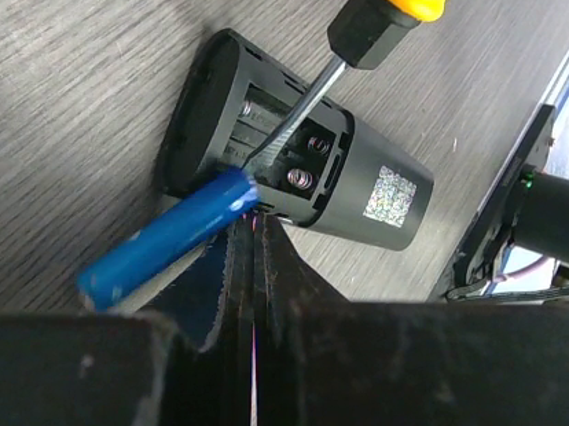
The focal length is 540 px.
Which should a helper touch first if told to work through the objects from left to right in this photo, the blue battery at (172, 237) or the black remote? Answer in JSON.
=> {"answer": "the blue battery"}
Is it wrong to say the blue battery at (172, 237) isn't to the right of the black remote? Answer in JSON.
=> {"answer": "no"}
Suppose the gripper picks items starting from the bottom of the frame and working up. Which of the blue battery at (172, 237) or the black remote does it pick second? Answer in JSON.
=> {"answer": "the black remote"}
